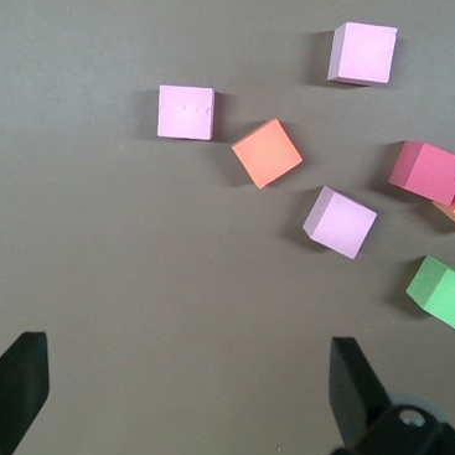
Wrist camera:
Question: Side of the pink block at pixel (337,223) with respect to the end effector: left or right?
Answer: right

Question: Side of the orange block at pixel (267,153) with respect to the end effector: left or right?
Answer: right

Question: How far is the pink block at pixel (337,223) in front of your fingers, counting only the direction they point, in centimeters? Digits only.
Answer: 40.9

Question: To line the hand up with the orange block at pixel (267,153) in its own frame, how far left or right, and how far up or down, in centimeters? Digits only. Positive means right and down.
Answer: 6.5, -5.9

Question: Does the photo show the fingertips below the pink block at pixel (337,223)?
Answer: yes

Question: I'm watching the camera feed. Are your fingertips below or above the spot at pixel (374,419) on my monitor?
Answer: above

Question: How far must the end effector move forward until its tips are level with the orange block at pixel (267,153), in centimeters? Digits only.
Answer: 40.9

